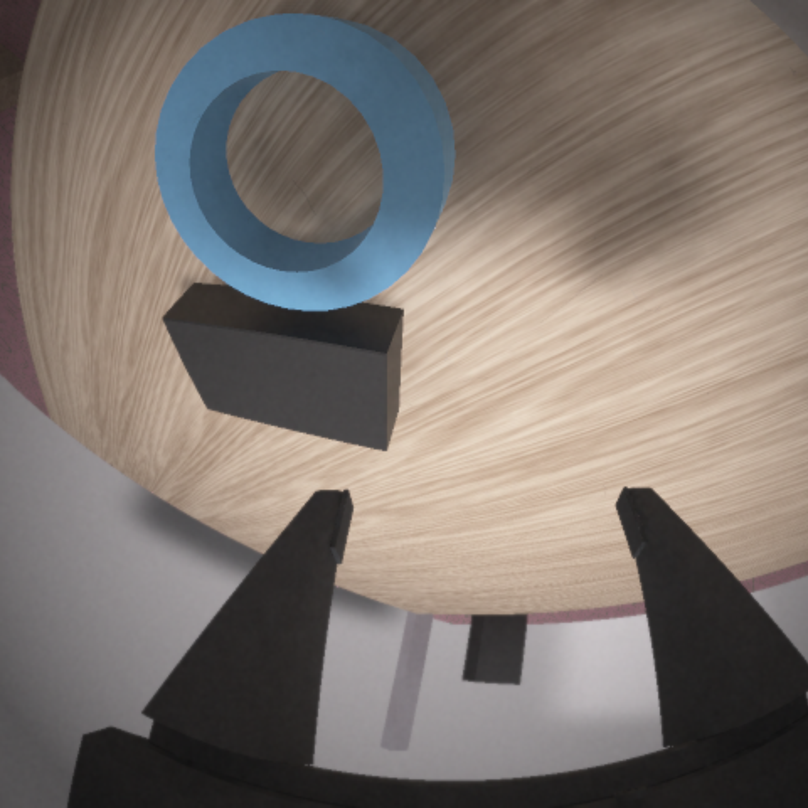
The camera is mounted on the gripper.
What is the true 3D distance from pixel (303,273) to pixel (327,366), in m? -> 0.04
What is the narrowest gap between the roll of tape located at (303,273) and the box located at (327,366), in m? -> 0.01
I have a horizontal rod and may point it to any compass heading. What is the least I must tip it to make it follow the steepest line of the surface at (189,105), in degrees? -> 0
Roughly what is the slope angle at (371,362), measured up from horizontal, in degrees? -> 1
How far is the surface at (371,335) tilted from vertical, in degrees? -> 0
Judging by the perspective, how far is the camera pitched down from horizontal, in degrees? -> 38
